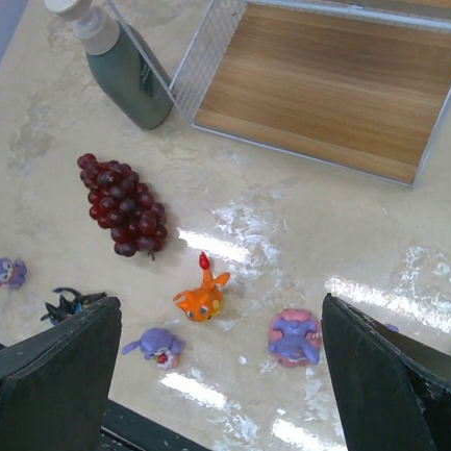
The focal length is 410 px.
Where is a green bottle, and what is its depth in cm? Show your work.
Location: (121, 70)
Endpoints: (91, 70), (131, 41)
Span in pixels = sqrt((131 - 91)^2 + (70 - 41)^2) = 49 px
True span: about 5.8 cm
Distance from the camera = focal length * true span / span in pixels = 410 * 5.8 / 49 = 48.5 cm
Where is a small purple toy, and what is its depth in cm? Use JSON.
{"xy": [4, 271], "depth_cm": 55.9}
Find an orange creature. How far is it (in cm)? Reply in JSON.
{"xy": [201, 302], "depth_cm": 44.7}
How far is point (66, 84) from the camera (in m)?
0.66
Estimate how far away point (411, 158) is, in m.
0.46
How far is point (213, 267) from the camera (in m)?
0.52
